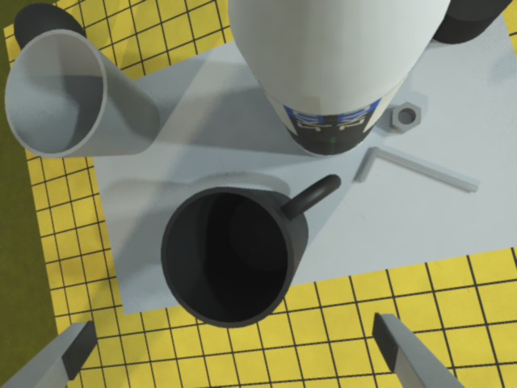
I need the distance from the fingertips to the hex key at (414, 166). In cm, please. Answer: about 17.9 centimetres
Which way should the end effector shift to line up with the nut at (411, 111), left or right? Answer: right
Report the distance the nut at (411, 111) lies ahead of the fingertips along the gripper's heading. In cm, please. Answer: about 13.4 centimetres
what's the in-plane offset to the ball at (42, 22) from the tool tip's line
In cm, please. Answer: left: 17.2 centimetres, then up: 14.2 centimetres
How far does the cup at (72, 100) sit to either side of the jaws? In cm, please. Answer: left: 15.3 centimetres
Gripper vs the bottle at (332, 61) in the camera picture: move up or move down to point straight at it? Answer: up
